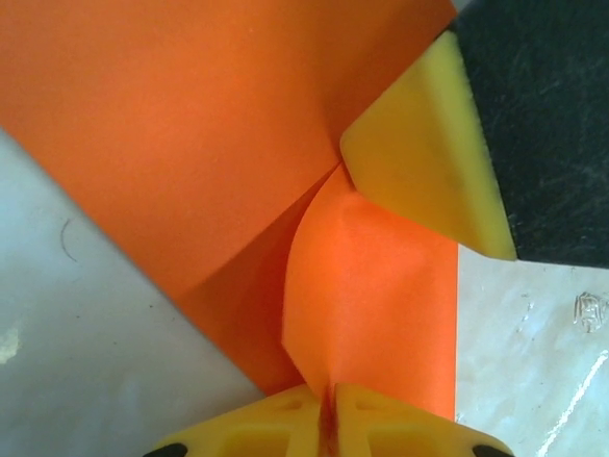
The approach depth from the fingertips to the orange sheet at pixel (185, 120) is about 1 cm.
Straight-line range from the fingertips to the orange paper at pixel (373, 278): 3 cm.
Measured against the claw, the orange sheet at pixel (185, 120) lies left.
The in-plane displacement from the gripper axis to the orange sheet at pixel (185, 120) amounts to 3 cm to the left and 6 cm up.
